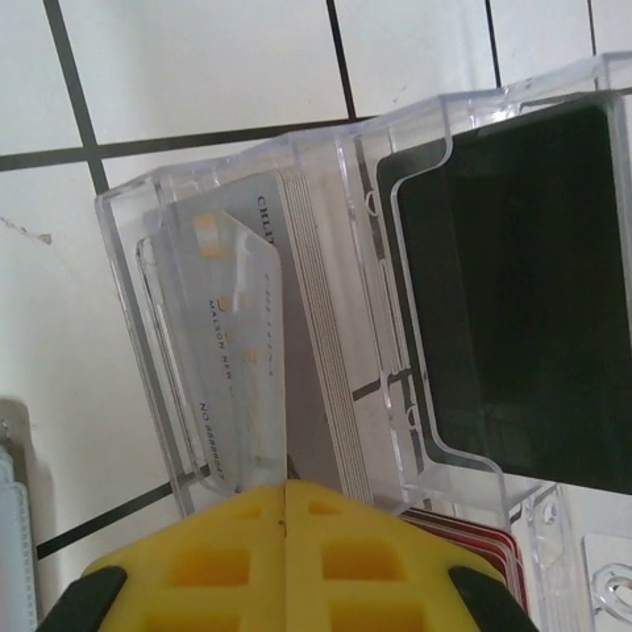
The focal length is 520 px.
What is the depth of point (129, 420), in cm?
14.9
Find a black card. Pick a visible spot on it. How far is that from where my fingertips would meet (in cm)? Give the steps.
Where the fingertips would meet: at (284, 513), depth ≈ 9.3 cm
Black card: at (518, 227), depth ≈ 11.5 cm
Forward = object depth - fingertip depth = 11.5 - 9.3 = 2.2 cm
Right of the fingertips ≈ 5.2 cm
Down from the fingertips ≈ -5.5 cm
Total distance = √(forward² + right² + down²) = √(2.2² + 5.2² + (-5.5)²) = 7.9 cm
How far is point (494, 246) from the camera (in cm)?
11.9
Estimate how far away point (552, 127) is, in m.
0.106
